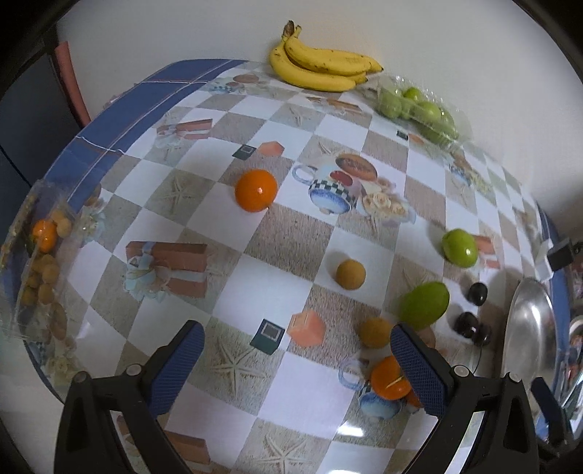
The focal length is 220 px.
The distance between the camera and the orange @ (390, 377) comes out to 0.135 meters.
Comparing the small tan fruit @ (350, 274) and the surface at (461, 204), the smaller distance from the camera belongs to the small tan fruit @ (350, 274).
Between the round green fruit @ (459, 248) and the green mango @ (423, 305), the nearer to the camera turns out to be the green mango.
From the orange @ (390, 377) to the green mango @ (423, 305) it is 0.065 meters.
